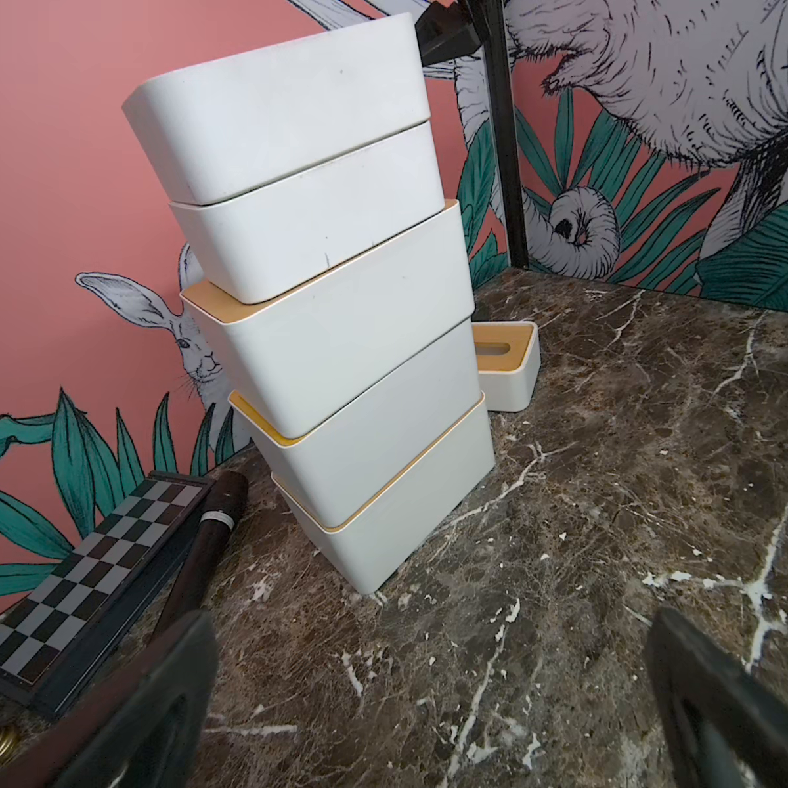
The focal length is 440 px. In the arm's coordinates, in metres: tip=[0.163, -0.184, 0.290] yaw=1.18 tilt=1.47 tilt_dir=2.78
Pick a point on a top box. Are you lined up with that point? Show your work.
Top box: at (242, 119)
Spot straight below the gripper: below the image
Gap right in the image: about -0.081 m
Gap up in the image: about 0.226 m
Image right, in the arm's axes = (cos(yaw), sin(yaw)) = (cos(1.18), sin(1.18)) = (0.381, 0.925)
Image up, in the arm's axes = (-sin(yaw), cos(yaw)) = (-0.925, 0.381)
Move = gap right * image right + gap up * image up = -0.081 * (0.381, 0.925) + 0.226 * (-0.925, 0.381) = (-0.240, 0.011) m
New position = tip + move = (0.163, -0.184) + (-0.240, 0.011) = (-0.077, -0.173) m
Length of the move = sqrt((-0.240)^2 + 0.011^2) = 0.240 m
Lined up (within 0.02 m)? 0.240 >= 0.02, so no
